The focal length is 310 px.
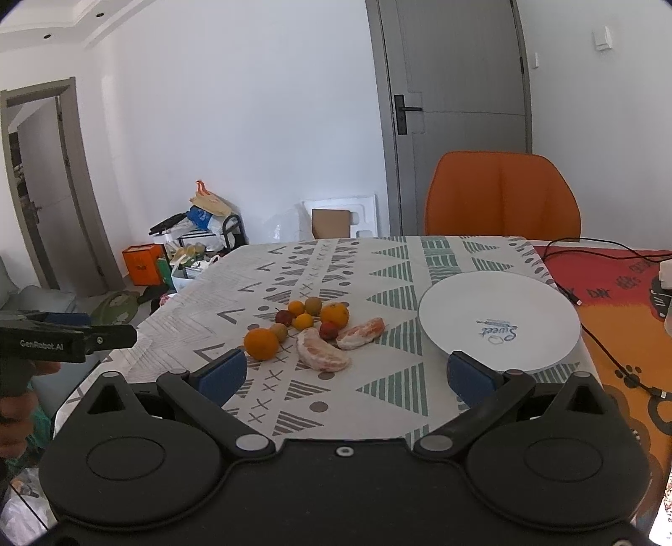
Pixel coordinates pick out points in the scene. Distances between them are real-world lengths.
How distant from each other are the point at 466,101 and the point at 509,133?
0.306 meters

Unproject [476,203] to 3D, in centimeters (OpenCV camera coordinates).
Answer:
(37.0, -21.0, 81.9)

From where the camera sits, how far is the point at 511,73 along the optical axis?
1.309 m

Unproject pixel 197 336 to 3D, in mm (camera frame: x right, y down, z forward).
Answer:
(-223, 88, 428)

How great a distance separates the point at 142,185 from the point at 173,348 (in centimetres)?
236.8

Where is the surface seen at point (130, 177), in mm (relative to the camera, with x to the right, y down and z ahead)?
(-1806, -841, 2082)

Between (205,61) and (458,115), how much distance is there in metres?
1.668

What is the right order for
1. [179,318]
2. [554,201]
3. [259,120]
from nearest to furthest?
[179,318]
[554,201]
[259,120]

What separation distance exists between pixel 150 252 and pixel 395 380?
97.73 inches

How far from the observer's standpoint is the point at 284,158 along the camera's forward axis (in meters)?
1.829

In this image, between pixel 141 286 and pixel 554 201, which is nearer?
pixel 554 201

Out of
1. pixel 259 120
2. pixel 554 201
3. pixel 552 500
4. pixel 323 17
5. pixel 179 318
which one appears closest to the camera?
pixel 552 500

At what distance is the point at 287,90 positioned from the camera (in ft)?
5.317

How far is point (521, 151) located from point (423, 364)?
1718 mm

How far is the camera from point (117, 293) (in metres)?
2.298

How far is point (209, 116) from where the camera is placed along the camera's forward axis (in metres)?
1.765

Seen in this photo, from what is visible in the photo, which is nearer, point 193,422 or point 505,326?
point 193,422

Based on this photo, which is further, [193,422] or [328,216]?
[328,216]

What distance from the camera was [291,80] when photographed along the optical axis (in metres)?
1.584

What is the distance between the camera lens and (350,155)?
5.744ft

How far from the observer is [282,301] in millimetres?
492

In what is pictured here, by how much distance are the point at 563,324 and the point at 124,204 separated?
9.922 feet

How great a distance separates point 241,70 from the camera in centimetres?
158.8
